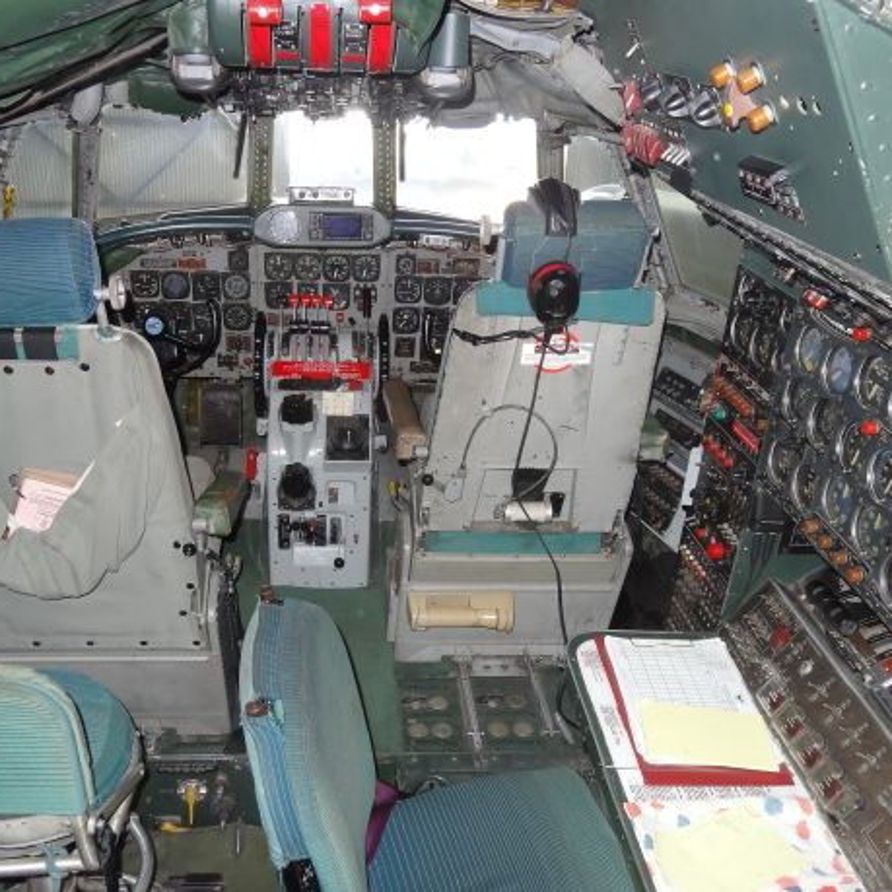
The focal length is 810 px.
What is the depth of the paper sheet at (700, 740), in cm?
208.2
